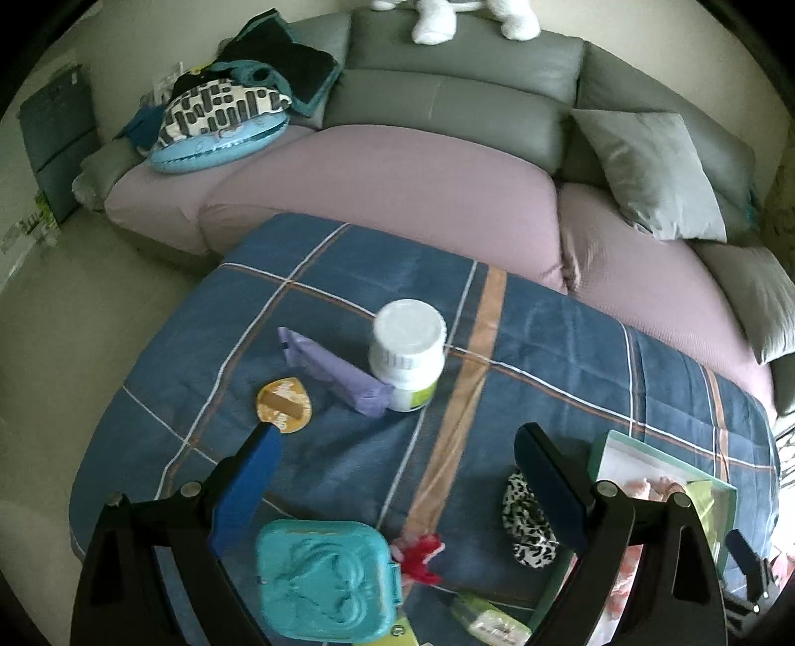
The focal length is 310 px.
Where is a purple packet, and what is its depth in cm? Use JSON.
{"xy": [333, 372], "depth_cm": 23.3}
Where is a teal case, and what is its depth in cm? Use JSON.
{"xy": [323, 581], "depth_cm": 12.5}
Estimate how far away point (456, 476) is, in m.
0.24
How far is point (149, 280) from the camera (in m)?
0.95
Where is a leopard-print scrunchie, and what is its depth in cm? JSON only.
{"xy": [526, 526], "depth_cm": 18.5}
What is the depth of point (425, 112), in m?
0.70
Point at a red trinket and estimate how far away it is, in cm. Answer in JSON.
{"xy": [422, 551], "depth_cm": 18.4}
